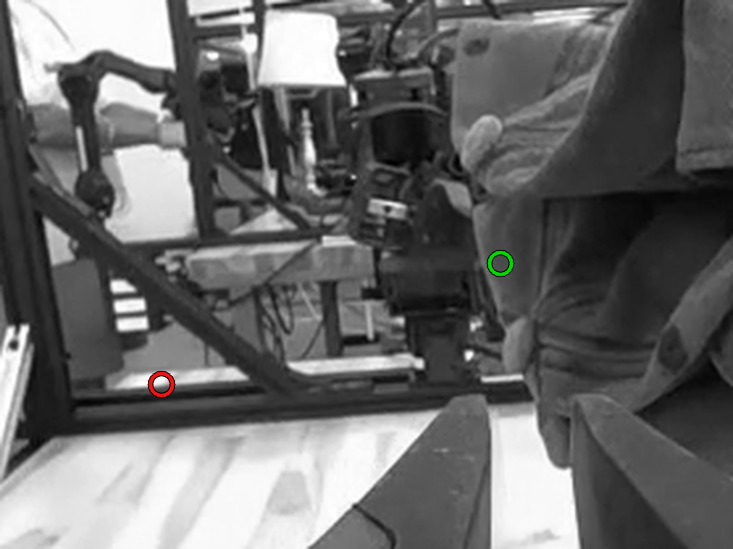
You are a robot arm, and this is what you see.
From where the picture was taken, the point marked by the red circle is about 37 in away.
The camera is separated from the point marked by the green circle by 10 in.
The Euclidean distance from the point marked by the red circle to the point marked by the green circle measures 29 in.
